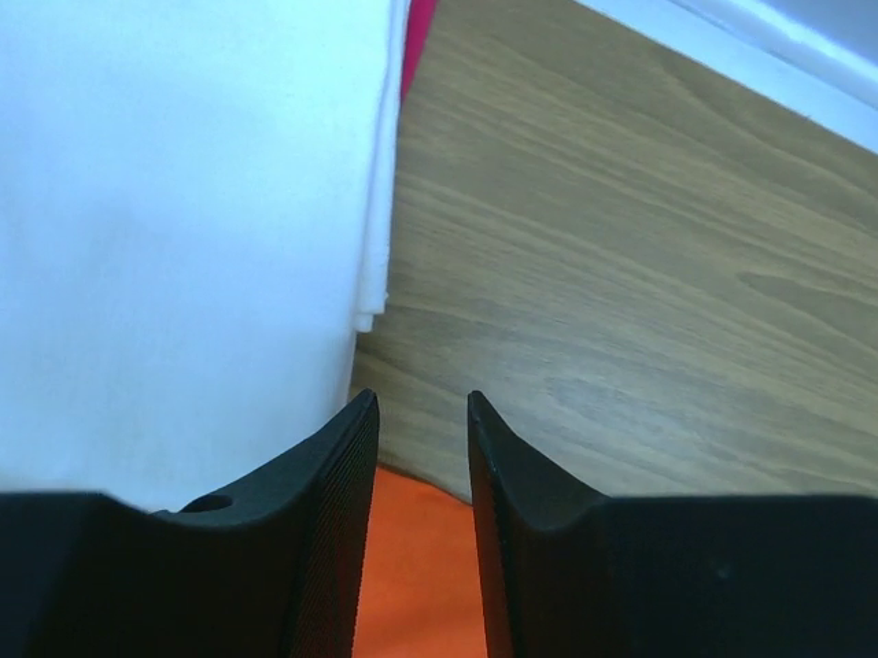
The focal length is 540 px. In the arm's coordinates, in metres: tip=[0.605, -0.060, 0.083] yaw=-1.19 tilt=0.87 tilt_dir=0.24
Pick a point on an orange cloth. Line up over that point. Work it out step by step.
Orange cloth: pixel (421, 595)
Going straight down, the gripper lands at: (401, 382)
Gap right in the picture ≈ 0.009 m
Gap up in the picture ≈ -0.083 m
Picture right, in the arm's axes = (cos(yaw), sin(yaw)) = (cos(-1.19), sin(-1.19)) = (0.372, -0.928)
Picture up, in the arm's axes = (-sin(yaw), cos(yaw)) = (0.928, 0.372)
Move = gap right × picture right + gap up × picture up = 0.009 × (0.372, -0.928) + (-0.083) × (0.928, 0.372) = (-0.074, -0.039) m
Target = tip + move = (0.605, -0.060) + (-0.074, -0.039) = (0.531, -0.099) m
Length of the move = √((-0.074)² + (-0.039)²) = 0.084 m
Lined up before the move (within 0.02 m)? 0.084 ≥ 0.02, so no
